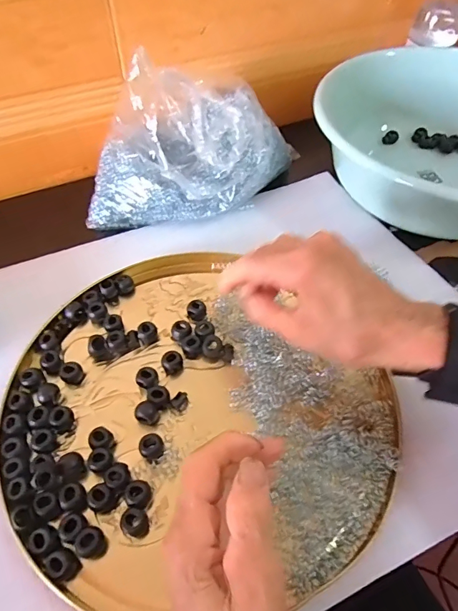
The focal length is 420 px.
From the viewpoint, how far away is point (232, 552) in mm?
198

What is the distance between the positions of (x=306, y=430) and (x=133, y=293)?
20.3 centimetres

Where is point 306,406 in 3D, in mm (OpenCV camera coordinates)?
(60, 78, 327)

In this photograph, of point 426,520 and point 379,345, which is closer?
point 379,345

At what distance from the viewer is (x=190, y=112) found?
0.39 metres

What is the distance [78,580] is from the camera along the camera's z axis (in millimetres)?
264

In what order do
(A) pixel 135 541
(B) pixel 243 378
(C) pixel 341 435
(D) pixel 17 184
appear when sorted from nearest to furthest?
(A) pixel 135 541 < (C) pixel 341 435 < (B) pixel 243 378 < (D) pixel 17 184

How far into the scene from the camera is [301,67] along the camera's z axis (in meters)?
0.58

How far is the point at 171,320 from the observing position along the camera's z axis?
37.9 centimetres

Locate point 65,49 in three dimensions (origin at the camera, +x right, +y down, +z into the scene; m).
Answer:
(-0.156, -0.245, 0.403)

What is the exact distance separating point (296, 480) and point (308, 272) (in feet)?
0.47

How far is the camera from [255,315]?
29.8 centimetres

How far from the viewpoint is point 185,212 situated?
44.5 cm

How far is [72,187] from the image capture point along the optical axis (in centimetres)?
53.0

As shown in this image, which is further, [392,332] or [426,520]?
[426,520]

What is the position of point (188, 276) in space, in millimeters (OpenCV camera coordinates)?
(-39, -28, 413)

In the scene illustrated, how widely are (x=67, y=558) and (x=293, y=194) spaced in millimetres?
399

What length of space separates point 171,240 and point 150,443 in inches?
9.36

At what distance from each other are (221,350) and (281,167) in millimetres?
258

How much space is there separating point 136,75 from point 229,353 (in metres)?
0.24

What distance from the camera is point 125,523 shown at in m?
0.27

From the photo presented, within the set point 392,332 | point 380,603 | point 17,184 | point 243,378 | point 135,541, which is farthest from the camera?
point 17,184

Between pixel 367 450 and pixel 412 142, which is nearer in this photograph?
pixel 367 450
